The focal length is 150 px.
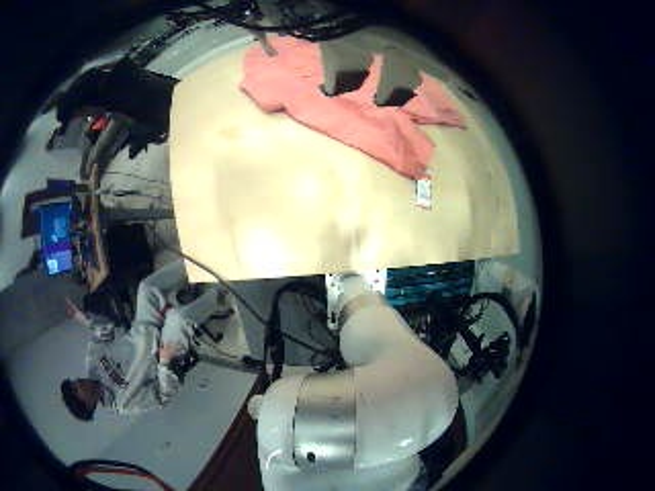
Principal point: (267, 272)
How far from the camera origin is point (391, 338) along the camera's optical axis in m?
0.12

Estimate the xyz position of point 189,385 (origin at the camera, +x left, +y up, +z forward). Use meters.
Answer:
(0.875, -1.272, 1.340)

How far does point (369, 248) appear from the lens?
0.839ft

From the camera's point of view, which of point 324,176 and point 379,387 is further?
point 324,176

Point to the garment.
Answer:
[338,103]

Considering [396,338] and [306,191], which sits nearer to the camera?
[396,338]

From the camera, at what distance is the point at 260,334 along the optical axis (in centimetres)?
60.7

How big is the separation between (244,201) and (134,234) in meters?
1.97

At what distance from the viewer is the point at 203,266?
0.39m

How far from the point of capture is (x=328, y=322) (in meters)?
0.36

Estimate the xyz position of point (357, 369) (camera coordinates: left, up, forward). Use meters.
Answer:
(-0.082, -0.089, 0.112)

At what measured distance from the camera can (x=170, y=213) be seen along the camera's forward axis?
3.823ft

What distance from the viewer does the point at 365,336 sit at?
14.4cm

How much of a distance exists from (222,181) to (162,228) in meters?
1.61

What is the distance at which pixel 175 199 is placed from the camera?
36.8cm

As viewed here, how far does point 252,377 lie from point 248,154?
5.819 ft

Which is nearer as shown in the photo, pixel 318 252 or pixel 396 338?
pixel 396 338

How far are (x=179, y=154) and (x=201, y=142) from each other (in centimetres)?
8.7
